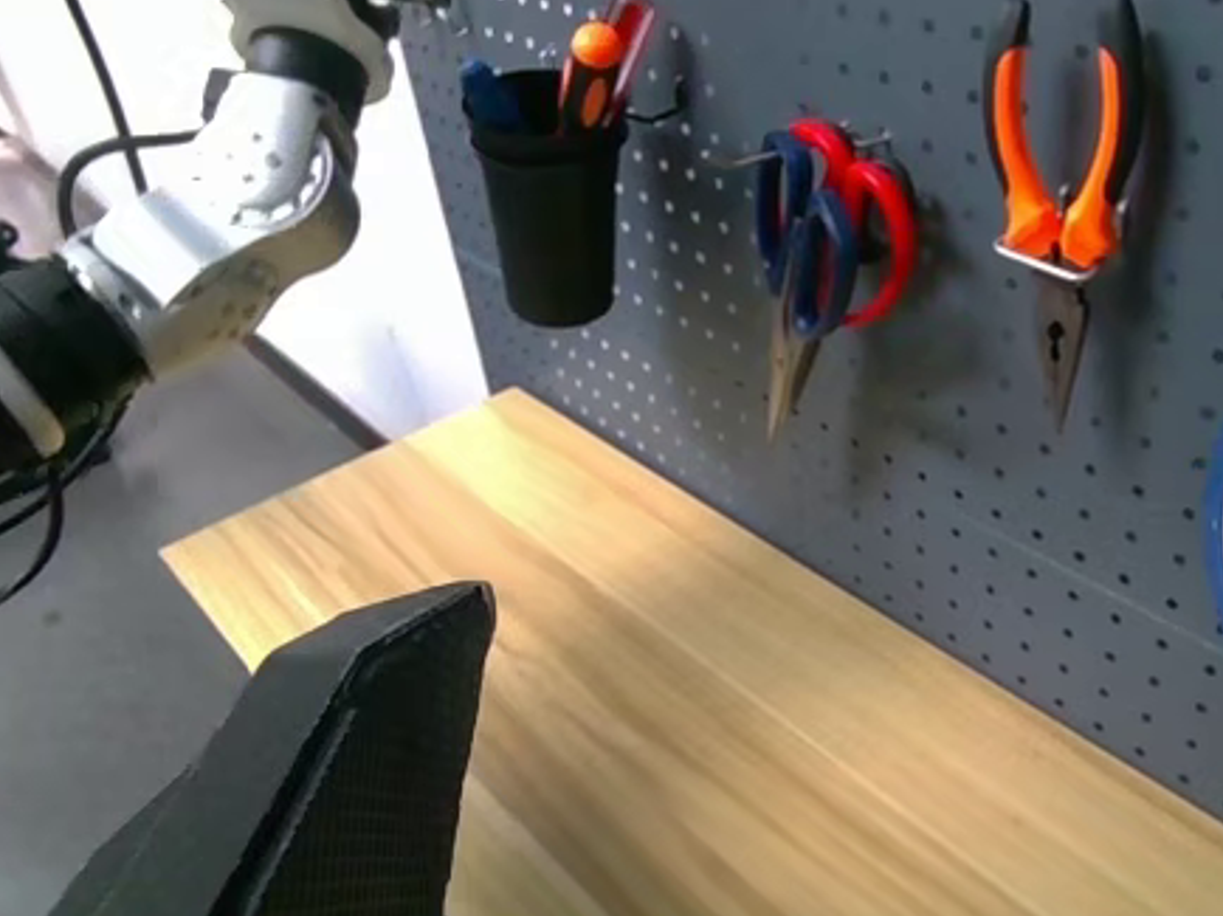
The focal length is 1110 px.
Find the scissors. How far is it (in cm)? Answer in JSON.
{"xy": [824, 195], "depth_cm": 46.0}
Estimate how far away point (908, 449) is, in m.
0.58
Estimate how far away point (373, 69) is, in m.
0.44
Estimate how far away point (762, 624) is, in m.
0.65
